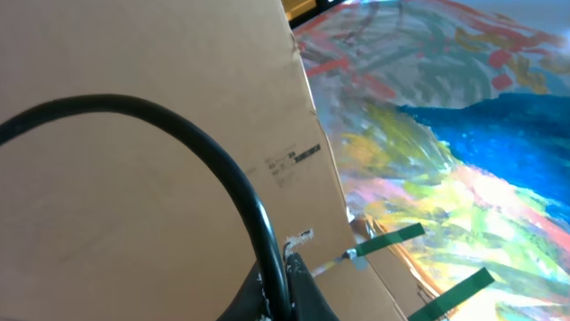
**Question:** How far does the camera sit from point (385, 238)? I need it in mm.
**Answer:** Roughly 1073 millimeters from the viewpoint.

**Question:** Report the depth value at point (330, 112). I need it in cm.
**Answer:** Around 149.9 centimeters.

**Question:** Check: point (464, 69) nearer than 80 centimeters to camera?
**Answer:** No

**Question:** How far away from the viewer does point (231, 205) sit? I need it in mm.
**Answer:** About 641 millimeters from the camera.

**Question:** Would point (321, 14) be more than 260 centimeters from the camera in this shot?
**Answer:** No

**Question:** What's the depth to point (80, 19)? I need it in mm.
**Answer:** It's 346 millimeters away.

